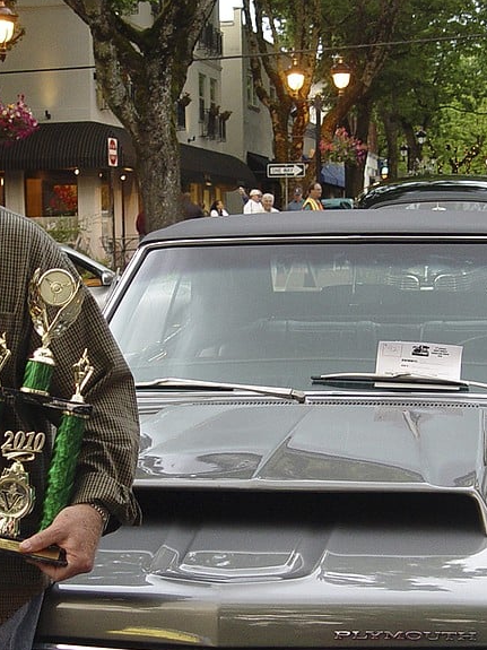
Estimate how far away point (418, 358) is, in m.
3.719
